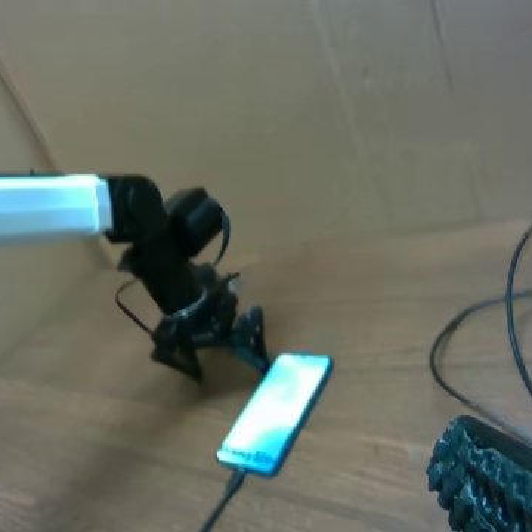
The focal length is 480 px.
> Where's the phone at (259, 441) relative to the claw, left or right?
right
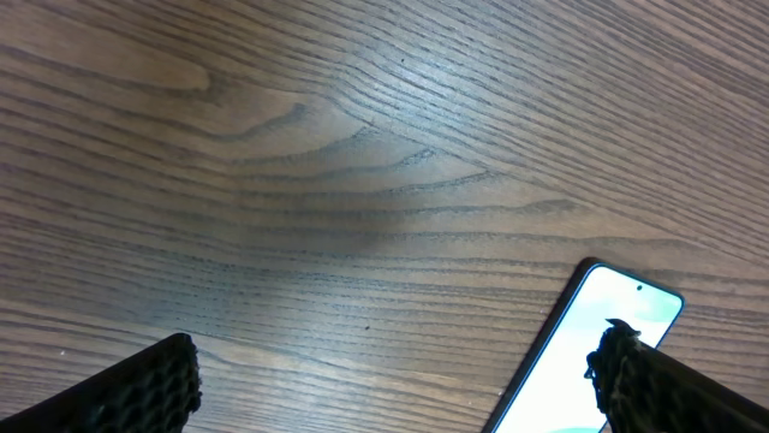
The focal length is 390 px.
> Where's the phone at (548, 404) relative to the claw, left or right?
right
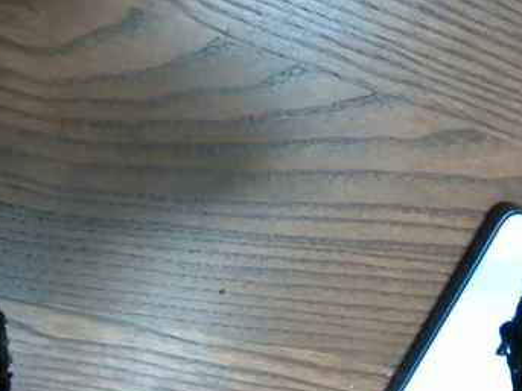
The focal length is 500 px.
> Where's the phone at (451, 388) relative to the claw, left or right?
right
